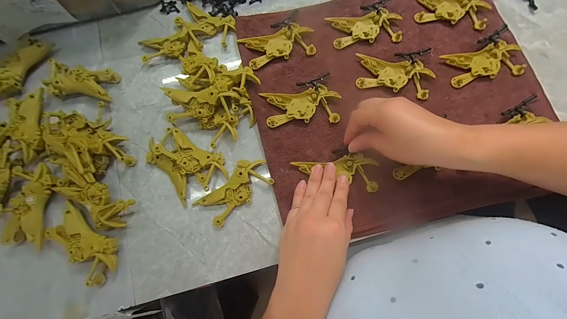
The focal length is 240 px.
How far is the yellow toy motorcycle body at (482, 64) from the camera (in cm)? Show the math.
Edges: (451, 85), (526, 64)
Physical size ≈ 10.8 cm
Apparent size = √((526 - 451)² + (85 - 64)²) = 78 px
Depth = focal length × physical size / apparent size = 240 × 10.8 / 78 = 33.2 cm
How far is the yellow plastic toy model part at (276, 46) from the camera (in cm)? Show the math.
Edges: (245, 47), (313, 29)
Physical size ≈ 10.1 cm
Apparent size = √((313 - 245)² + (47 - 29)²) = 70 px
Depth = focal length × physical size / apparent size = 240 × 10.1 / 70 = 34.6 cm
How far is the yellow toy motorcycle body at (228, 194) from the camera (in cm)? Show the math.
Edges: (192, 205), (265, 161)
Physical size ≈ 11.0 cm
Apparent size = √((265 - 192)² + (205 - 161)²) = 85 px
Depth = focal length × physical size / apparent size = 240 × 11.0 / 85 = 31.1 cm
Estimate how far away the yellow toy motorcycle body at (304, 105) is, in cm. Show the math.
Edges: (267, 102), (341, 96)
Physical size ≈ 10.1 cm
Apparent size = √((341 - 267)² + (102 - 96)²) = 74 px
Depth = focal length × physical size / apparent size = 240 × 10.1 / 74 = 32.8 cm
